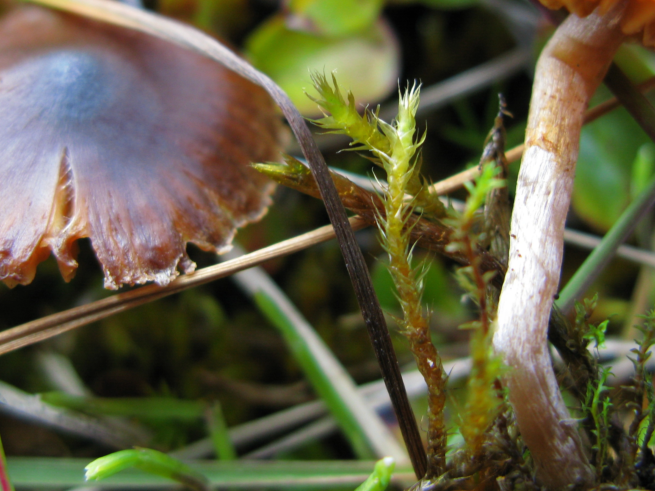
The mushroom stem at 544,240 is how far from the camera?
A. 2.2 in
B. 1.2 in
A. 2.2 in

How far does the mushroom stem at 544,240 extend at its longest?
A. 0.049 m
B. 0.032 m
B. 0.032 m

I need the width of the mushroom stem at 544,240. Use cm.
0.3 cm

